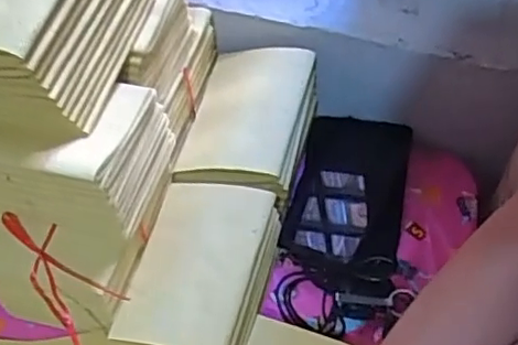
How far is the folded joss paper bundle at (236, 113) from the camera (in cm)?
68.0
